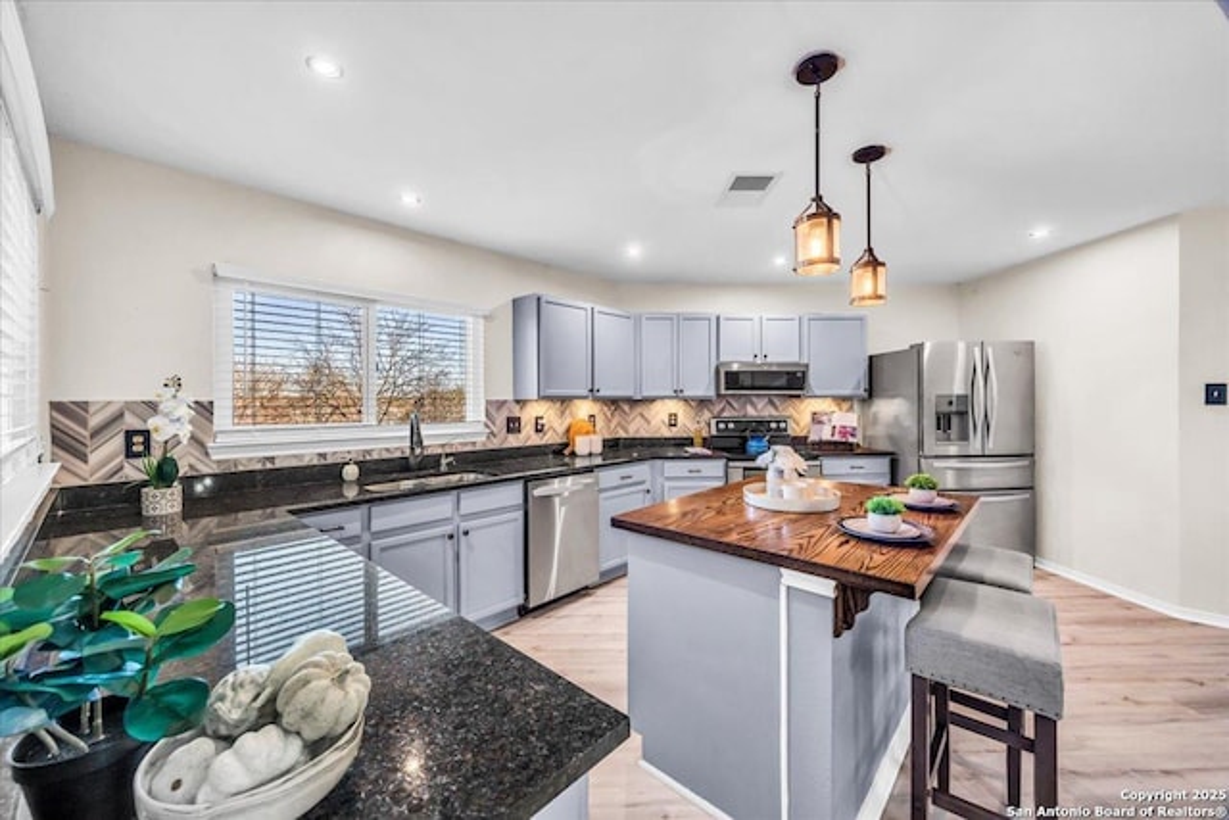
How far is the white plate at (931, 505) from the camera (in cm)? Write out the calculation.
Edges: (894, 497), (958, 502)
Actual size ≈ 25.7 cm
Size in pixels = √((958 − 894)² + (502 − 497)²) = 64 px
Focal length ≈ 490 px
Depth = focal length × actual size / size in pixels = 490 × 25.7 / 64 = 196.8 cm
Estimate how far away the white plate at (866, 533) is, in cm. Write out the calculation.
Edges: (837, 527), (933, 534)
Actual size ≈ 30.8 cm
Size in pixels = √((933 − 837)² + (534 − 527)²) = 96 px
Depth = focal length × actual size / size in pixels = 490 × 30.8 / 96 = 157.2 cm
